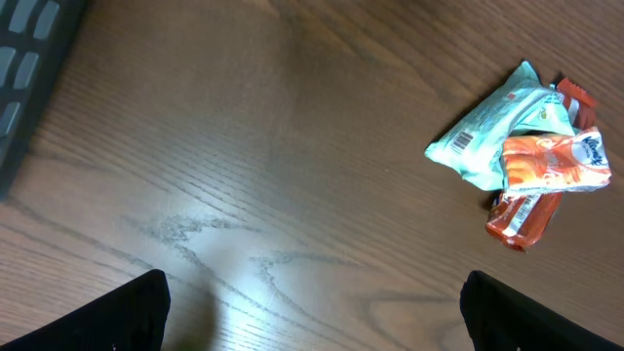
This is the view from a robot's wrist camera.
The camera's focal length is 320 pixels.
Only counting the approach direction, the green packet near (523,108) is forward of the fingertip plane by 7.5 inches.
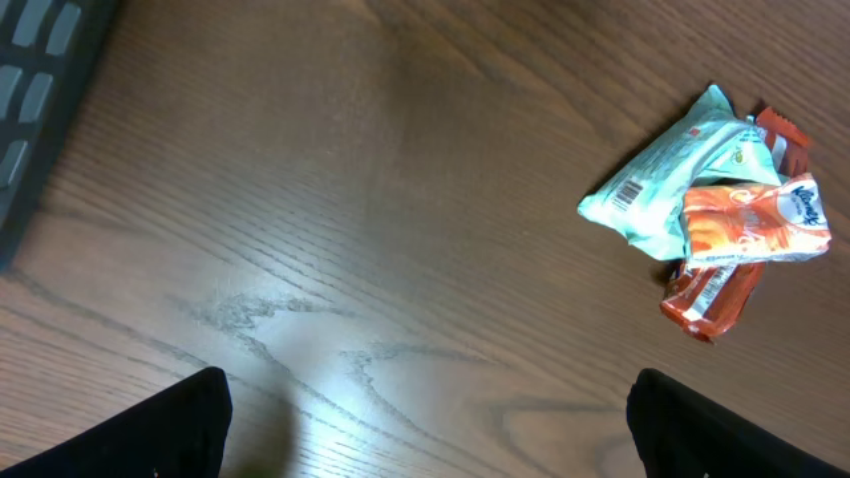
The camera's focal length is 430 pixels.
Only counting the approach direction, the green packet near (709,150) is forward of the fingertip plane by 7.5 inches.
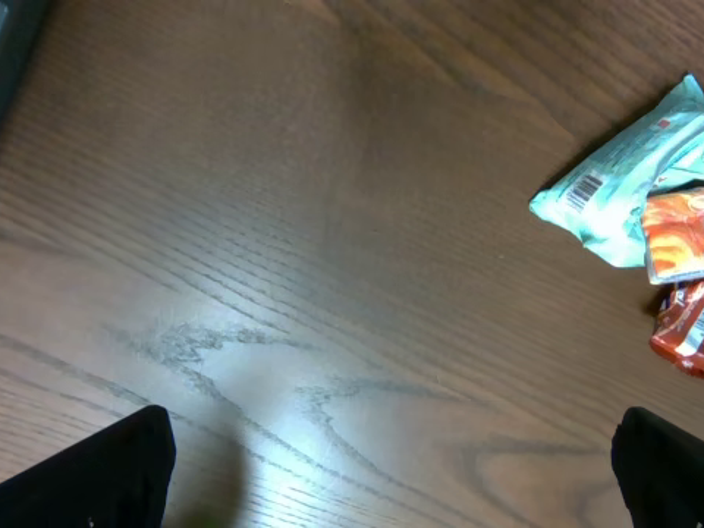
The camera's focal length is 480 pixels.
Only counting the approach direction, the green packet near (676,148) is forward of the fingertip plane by 7.6 inches.
